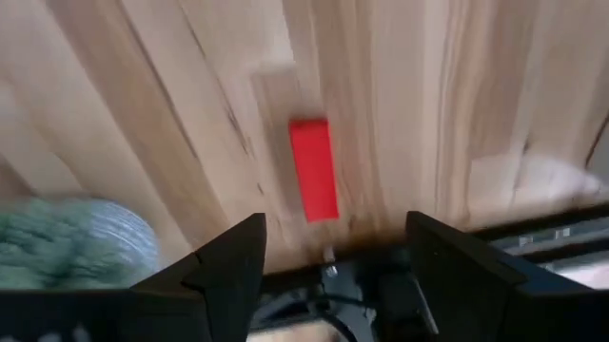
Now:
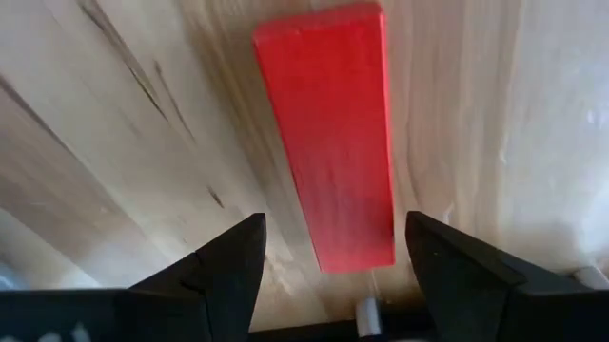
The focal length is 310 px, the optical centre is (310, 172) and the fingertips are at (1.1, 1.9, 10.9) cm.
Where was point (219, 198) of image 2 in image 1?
[262, 190]
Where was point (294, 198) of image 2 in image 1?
[296, 189]
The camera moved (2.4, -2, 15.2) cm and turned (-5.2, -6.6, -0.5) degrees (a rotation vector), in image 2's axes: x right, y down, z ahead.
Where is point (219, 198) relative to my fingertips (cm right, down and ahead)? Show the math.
Match in image 1: (262, 190)
Lens distortion: small
Without the rotation = (262, 190) rotated by (5.2, 6.6, 0.5) degrees = (298, 162)
Disparity in x = 298 − 219 = 79 px
Pixels from centre = 298 − 310 = -12 px
Depth = (focal length × move right − pixels from centre × move ahead) ÷ disparity = (310 × 2.4 − (-12) × 15.2) ÷ 79 = (744 − (-182.4)) ÷ 79 = 926.4 ÷ 79 = 11.7 cm
Right of the camera = (x − centre x) × depth ÷ focal length = (219 − 310) × 11.7 ÷ 310 = -3.4 cm
Down from the camera = (y − centre y) × depth ÷ focal length = (198 − 172) × 11.7 ÷ 310 = 1.0 cm
Offset = (right, down, depth) − fingertips = (-3.4, 1.0, 11.7) − (1.1, 1.9, 10.9) = (-4.5, -0.9, 0.8) cm
Would the fingertips close on that exact spot? maybe
